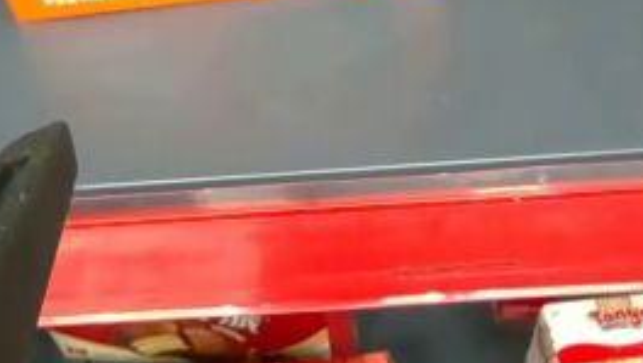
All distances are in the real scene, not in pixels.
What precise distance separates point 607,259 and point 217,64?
157 millimetres

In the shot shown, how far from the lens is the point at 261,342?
0.623 meters

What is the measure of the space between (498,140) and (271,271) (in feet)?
0.291

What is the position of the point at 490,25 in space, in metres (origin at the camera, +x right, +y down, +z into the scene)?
(0.066, -0.060, 0.307)

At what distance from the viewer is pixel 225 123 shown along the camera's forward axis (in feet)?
0.922

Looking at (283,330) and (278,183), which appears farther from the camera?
(283,330)

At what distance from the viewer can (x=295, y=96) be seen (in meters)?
0.288

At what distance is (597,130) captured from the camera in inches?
10.54

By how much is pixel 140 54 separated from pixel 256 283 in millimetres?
103

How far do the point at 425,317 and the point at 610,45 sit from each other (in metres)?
0.423

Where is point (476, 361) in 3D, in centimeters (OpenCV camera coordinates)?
(12.8, 15.0, 66.0)

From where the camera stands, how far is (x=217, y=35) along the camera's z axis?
314mm

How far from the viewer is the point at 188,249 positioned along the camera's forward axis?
269mm

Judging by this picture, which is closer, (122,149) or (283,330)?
(122,149)

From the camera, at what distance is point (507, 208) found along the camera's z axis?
10.21 inches

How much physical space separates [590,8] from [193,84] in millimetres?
157

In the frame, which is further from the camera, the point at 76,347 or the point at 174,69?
the point at 76,347

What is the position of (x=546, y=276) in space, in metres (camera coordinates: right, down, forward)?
(0.077, 0.033, 0.273)

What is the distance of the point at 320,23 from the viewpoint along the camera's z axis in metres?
0.314

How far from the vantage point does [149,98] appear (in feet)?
0.959

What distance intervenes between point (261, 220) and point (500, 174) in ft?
0.260
